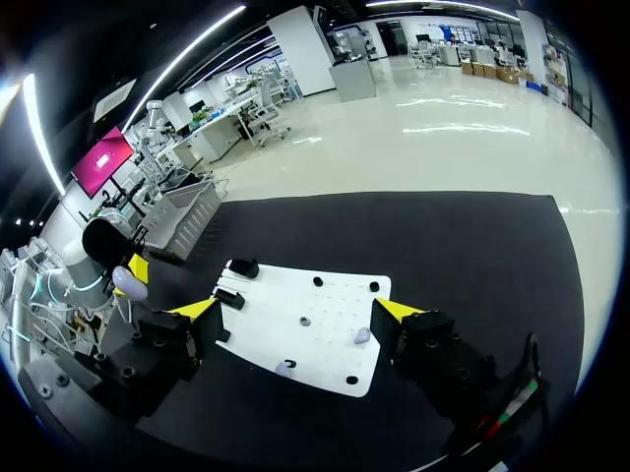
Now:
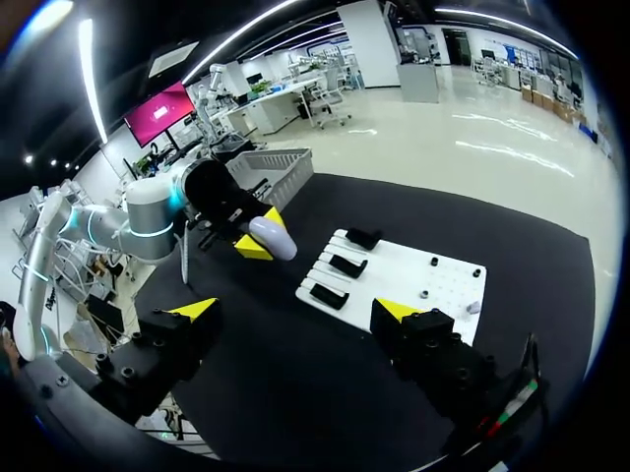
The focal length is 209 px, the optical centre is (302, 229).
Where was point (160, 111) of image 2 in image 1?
[102, 160]
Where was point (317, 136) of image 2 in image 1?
[259, 154]
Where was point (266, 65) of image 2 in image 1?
[207, 91]
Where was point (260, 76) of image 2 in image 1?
[202, 103]
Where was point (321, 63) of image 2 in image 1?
[256, 80]
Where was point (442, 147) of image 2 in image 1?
[383, 139]
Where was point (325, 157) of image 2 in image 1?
[267, 175]
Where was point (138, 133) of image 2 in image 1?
[85, 185]
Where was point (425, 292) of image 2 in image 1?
[304, 319]
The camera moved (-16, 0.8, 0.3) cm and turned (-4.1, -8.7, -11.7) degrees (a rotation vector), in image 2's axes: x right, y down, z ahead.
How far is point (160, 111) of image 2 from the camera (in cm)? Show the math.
Match in image 1: (102, 160)
Lens distortion: too large to triangulate
Estimated depth: about 119.9 cm
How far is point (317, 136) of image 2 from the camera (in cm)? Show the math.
Match in image 1: (259, 154)
Lens distortion: too large to triangulate
Estimated depth: about 285.6 cm
